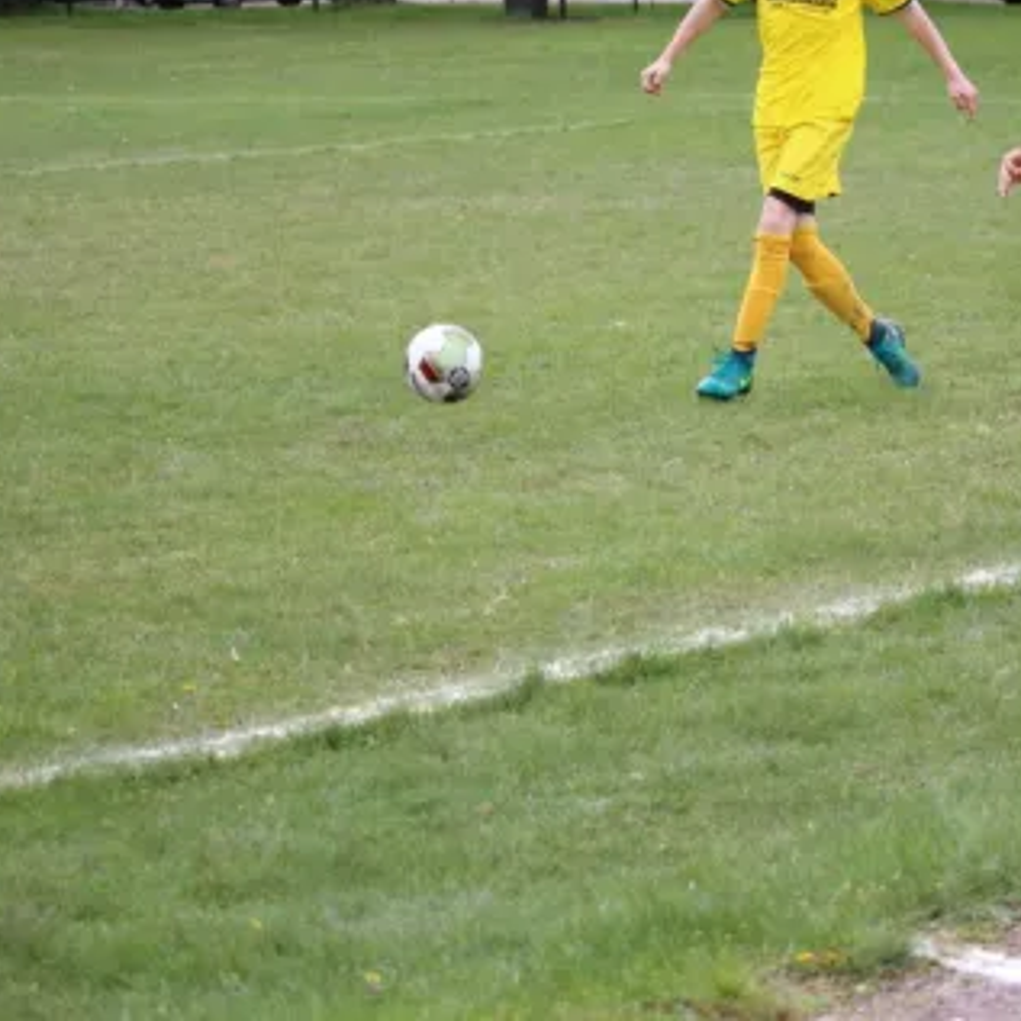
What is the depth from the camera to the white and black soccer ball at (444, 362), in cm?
1097.7
